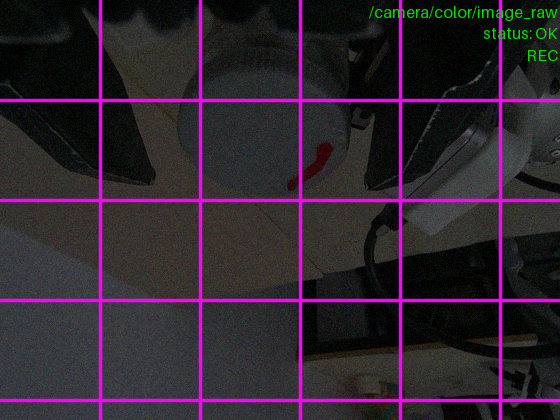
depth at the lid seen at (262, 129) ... 8.0 centimeters.
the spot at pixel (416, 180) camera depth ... 12.0 centimeters.
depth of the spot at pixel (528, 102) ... 11.8 centimeters.
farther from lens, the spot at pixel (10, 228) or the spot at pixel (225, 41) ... The spot at pixel (10, 228).
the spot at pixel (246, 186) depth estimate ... 9.7 centimeters.
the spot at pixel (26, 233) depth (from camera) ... 57.5 centimeters.
